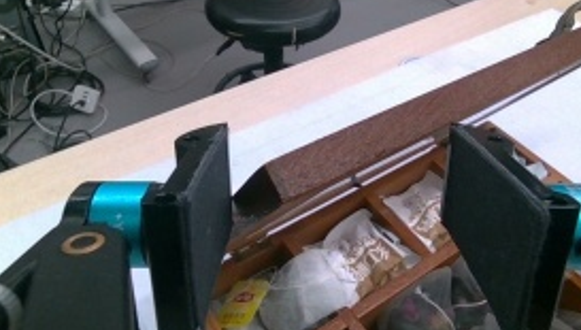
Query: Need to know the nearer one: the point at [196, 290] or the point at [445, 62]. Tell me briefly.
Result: It's the point at [196, 290].
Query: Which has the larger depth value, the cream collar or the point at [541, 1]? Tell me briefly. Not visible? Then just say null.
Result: null
